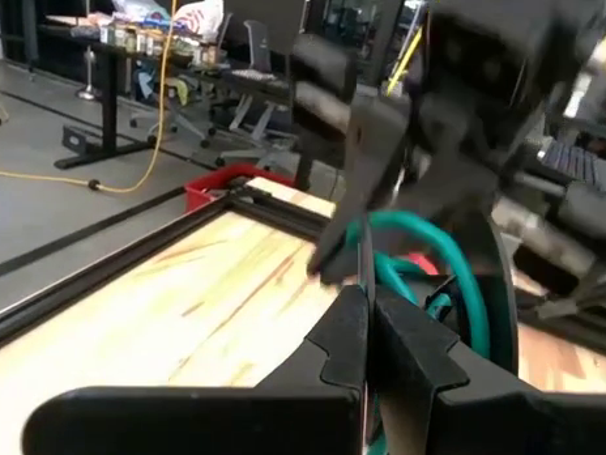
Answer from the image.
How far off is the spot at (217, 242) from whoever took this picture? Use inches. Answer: 24.8 in
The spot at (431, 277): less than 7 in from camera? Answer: yes
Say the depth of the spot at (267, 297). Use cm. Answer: 53.5 cm
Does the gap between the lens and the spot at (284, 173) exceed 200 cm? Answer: yes
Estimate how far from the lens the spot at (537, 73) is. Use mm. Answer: 163 mm
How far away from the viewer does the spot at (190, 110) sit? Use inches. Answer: 139.0 in
